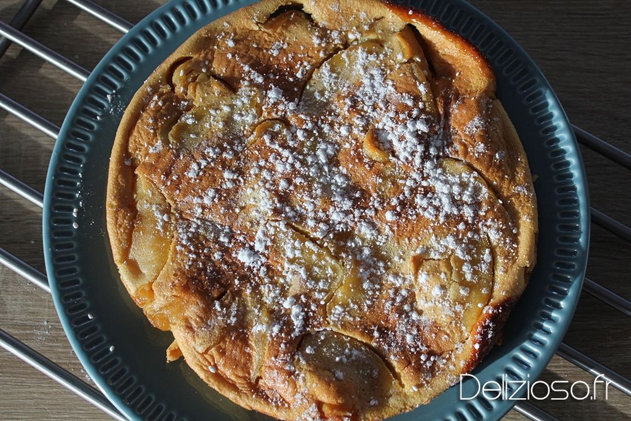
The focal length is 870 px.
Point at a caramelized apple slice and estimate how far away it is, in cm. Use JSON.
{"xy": [148, 240], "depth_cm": 42.4}
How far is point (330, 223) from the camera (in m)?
0.43
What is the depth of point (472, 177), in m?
0.43
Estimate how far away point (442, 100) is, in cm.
43.7
